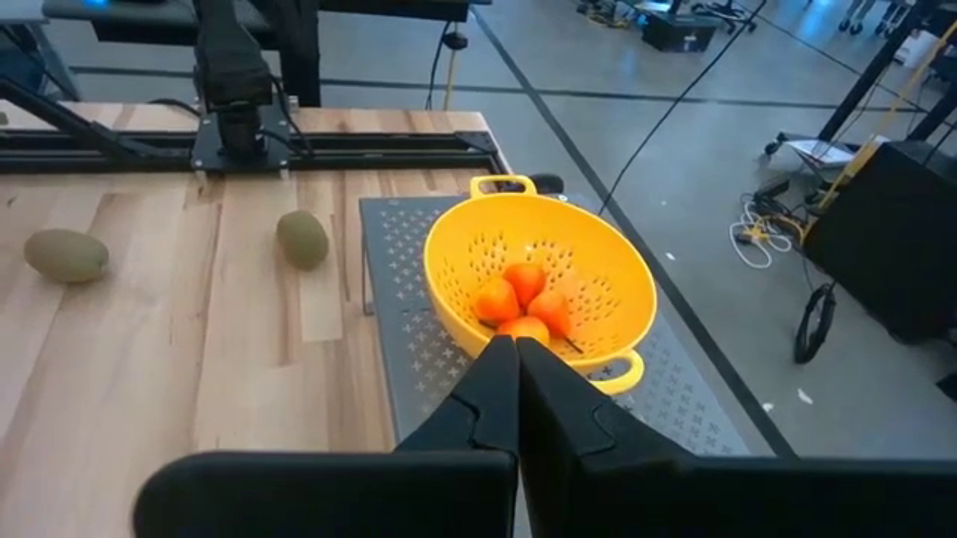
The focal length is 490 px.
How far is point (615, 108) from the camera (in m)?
3.120
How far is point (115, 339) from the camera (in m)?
0.471
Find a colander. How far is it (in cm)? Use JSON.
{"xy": [506, 229], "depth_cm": 37.6}
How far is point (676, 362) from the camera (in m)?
0.372
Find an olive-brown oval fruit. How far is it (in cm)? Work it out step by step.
Position in the image: (68, 254)
Endpoints: (59, 281), (72, 231)
Size in pixels = sqrt((72 - 59)^2 + (281 - 231)^2) = 52 px
Physical size ≈ 5.3 cm
Depth = focal length * physical size / size in pixels = 490 * 5.3 / 52 = 49.9 cm
